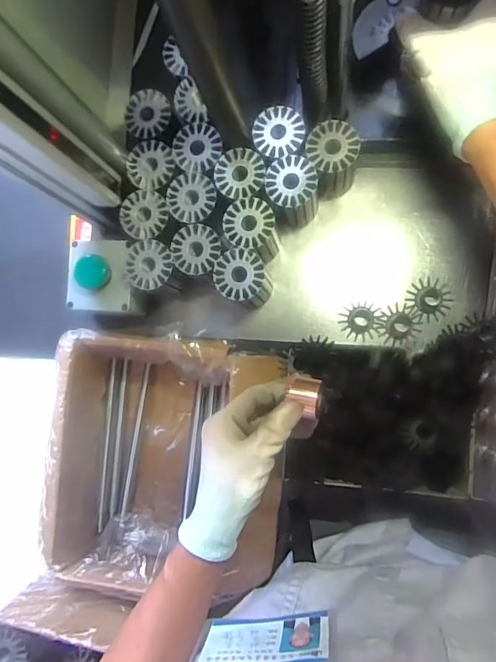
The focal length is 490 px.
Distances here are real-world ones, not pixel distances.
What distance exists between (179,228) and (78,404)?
258 millimetres

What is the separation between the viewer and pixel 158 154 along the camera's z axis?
0.519m

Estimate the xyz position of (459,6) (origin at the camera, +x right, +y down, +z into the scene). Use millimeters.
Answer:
(168, -257, 390)

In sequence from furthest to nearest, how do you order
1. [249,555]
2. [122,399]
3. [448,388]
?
[122,399]
[249,555]
[448,388]

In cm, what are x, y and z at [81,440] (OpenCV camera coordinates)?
(-21.1, 14.0, 62.7)

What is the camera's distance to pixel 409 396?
523 millimetres

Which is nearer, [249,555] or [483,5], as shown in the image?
[483,5]

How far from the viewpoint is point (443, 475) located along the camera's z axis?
562mm

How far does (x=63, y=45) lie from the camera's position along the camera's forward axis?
1.722ft

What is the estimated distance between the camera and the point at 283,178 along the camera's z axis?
1.630 ft

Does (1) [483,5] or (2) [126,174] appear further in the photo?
(2) [126,174]

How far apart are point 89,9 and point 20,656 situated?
2.389 feet

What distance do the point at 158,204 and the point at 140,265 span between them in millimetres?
66

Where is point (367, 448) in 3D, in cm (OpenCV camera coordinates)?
(13.6, 13.4, 56.2)

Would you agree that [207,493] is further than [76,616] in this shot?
No

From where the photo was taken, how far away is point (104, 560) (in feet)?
1.890

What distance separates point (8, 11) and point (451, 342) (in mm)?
526

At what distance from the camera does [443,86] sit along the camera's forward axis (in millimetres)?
405

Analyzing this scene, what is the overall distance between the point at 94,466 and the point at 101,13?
1.855 feet

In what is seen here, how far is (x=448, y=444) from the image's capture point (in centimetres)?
54.3

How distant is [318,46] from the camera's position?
413 millimetres

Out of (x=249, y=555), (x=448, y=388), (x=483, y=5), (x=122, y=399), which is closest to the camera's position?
(x=483, y=5)

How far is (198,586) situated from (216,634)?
0.063m
